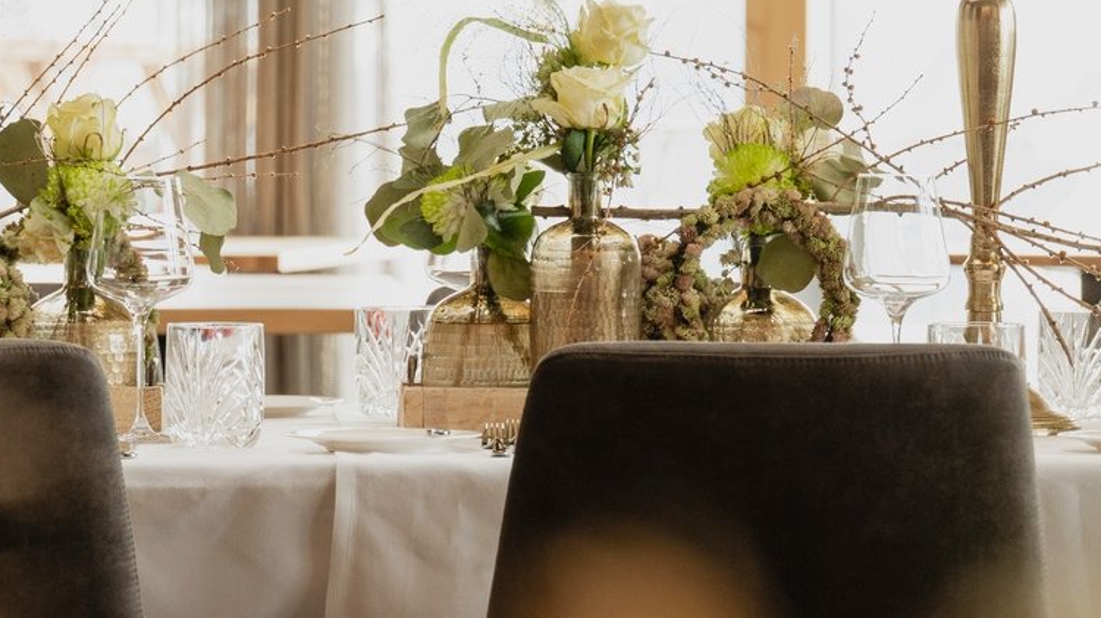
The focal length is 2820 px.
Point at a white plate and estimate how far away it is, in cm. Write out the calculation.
Pixel: (388, 441)
Edges: (292, 435), (474, 441)
Apparent span = sqrt((474 - 292)^2 + (441 - 435)^2) = 182 px
Physical span ≈ 16.0 cm
Depth = focal length * physical span / apparent span = 2820 * 16.0 / 182 = 247.9 cm
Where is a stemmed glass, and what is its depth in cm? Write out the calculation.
Pixel: (144, 270)
Edges: (131, 441), (153, 178)
Apparent span = sqrt((153 - 131)^2 + (441 - 178)^2) = 264 px
Physical span ≈ 25.0 cm
Depth = focal length * physical span / apparent span = 2820 * 25.0 / 264 = 267.0 cm
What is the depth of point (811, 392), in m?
2.040
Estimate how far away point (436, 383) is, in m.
2.731
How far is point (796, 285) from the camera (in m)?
2.655
